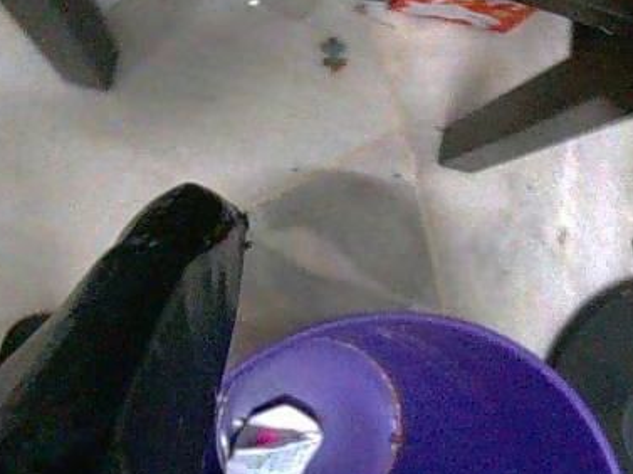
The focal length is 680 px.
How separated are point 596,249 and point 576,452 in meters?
0.345

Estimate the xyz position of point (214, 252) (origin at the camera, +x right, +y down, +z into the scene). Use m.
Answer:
(-0.012, 0.002, 0.085)

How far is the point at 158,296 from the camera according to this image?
0.235 ft

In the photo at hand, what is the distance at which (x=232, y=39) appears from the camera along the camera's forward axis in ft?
2.118

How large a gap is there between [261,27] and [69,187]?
226mm

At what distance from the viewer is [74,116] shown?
62.8 centimetres

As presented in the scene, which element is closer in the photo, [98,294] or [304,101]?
[98,294]

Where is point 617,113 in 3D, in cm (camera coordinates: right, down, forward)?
(18.9, -7.7, 41.0)

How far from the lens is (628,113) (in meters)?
0.401

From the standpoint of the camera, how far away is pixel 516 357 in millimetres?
402

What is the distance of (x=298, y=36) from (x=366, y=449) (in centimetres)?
39.2

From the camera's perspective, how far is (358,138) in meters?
0.666

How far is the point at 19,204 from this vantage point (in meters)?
0.624

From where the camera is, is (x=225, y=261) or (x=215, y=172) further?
(x=215, y=172)

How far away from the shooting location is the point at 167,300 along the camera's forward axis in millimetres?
71

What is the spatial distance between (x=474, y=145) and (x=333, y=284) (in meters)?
0.190

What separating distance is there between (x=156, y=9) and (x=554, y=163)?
42.3 cm

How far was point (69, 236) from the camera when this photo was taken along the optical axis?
0.630 m

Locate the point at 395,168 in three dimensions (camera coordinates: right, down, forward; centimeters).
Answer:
(7.8, -6.7, 67.3)

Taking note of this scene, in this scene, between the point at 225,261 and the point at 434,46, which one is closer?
the point at 225,261

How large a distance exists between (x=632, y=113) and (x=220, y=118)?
37.7 cm
